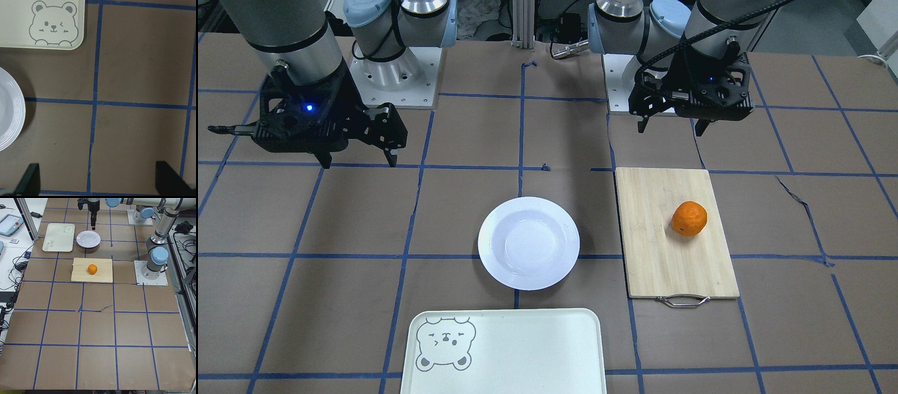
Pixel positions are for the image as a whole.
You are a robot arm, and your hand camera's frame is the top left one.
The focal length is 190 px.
<question>you're the gripper. is the empty white round plate at <20, 110> less than 0.2 meters from your fingertips? Format: JSON</question>
<answer>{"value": false}</answer>
